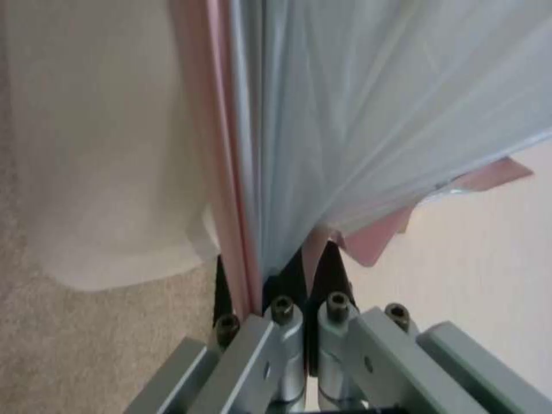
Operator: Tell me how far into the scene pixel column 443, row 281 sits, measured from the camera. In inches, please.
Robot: 22.0
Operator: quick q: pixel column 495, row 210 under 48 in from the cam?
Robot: yes
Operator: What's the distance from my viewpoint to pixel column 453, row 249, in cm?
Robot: 56.2
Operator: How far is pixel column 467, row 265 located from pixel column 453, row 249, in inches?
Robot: 1.3
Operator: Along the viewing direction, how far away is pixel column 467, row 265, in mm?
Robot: 549
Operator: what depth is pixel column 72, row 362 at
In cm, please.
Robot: 38.3
